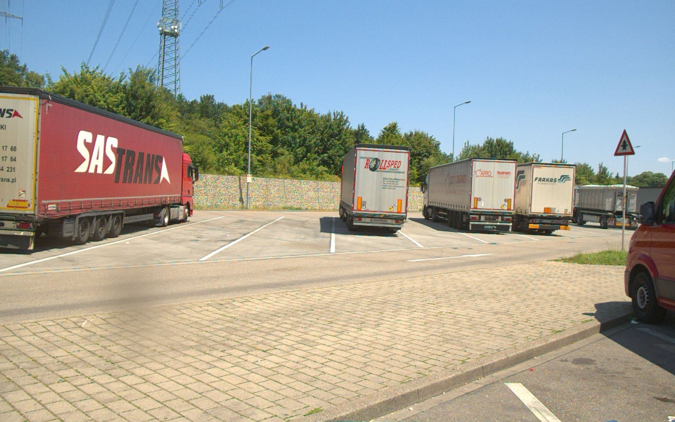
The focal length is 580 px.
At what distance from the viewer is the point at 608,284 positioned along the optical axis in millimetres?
10903

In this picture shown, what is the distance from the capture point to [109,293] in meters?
9.45

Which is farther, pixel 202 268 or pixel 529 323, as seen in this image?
pixel 202 268

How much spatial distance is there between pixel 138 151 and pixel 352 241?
882cm

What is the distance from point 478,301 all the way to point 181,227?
64.8ft

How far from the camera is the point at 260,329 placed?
253 inches

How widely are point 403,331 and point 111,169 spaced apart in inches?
604

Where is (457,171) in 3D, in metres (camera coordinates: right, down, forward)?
(7.37, -2.31, 35.43)

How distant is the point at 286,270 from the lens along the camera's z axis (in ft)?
43.6

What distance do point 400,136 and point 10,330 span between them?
66.4m

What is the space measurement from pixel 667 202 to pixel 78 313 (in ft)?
25.9

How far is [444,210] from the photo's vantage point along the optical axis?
41.4 meters

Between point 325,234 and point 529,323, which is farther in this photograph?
point 325,234

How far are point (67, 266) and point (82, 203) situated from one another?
14.3 feet

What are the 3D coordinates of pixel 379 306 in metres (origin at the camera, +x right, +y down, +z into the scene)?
(0.58, 1.26, 8.07)

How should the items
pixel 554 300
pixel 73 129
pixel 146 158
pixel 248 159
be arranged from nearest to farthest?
1. pixel 554 300
2. pixel 73 129
3. pixel 146 158
4. pixel 248 159

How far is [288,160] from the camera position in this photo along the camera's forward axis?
56020 mm

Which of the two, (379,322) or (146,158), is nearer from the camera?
(379,322)

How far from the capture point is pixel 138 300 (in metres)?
8.64

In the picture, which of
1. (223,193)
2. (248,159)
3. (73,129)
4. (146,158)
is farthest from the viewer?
(248,159)

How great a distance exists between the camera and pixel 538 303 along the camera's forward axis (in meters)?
8.67

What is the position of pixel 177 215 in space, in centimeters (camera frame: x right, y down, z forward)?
(-761, 22, 2772)

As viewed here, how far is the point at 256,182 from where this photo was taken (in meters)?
49.6
